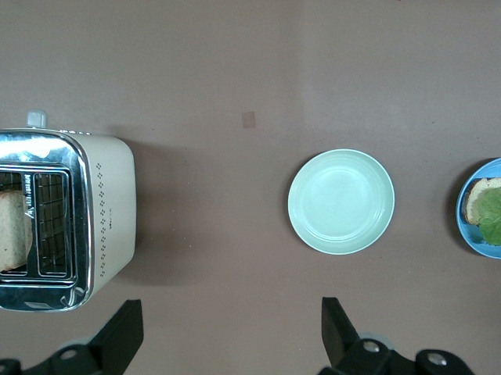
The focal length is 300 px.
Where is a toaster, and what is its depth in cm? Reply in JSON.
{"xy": [68, 180], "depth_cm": 38.6}
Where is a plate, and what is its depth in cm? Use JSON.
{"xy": [341, 193], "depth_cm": 57.4}
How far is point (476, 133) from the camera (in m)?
0.57
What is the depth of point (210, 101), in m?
0.56
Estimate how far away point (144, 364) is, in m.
0.62
